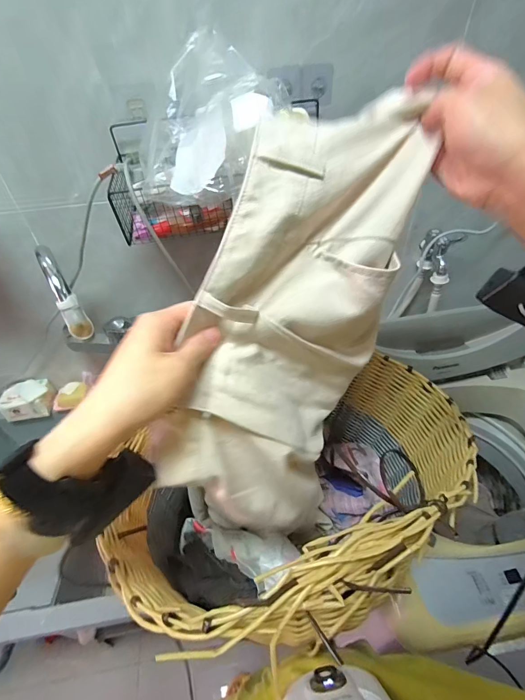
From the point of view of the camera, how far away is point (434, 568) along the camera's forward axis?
553mm

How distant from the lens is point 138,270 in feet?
2.465

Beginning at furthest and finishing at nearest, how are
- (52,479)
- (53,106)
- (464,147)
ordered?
(53,106) → (464,147) → (52,479)

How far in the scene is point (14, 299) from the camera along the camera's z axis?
708mm

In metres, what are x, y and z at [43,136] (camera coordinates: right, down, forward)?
(-0.358, -0.348, 0.537)

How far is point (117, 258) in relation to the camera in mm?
718

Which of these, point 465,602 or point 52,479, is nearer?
point 52,479

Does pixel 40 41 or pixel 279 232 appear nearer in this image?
pixel 279 232

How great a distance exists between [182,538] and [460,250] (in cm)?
77.5

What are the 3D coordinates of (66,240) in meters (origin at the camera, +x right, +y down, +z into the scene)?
(-0.382, -0.212, 0.642)

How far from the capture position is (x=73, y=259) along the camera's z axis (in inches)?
26.03

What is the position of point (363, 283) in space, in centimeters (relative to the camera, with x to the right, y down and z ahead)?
(8.0, -5.3, 26.7)

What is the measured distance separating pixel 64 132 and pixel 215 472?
59.5cm

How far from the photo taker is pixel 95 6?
0.449m

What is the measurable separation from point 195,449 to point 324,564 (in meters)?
0.148

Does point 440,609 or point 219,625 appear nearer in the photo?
point 219,625

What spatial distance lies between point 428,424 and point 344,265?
33.1cm

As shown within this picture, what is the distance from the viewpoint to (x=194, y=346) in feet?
0.850

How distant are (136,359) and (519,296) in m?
0.279

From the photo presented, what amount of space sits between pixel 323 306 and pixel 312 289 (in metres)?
0.017

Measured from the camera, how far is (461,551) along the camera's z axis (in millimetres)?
568

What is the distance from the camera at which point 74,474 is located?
0.669ft

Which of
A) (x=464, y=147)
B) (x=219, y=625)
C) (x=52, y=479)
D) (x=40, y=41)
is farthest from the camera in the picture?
(x=40, y=41)
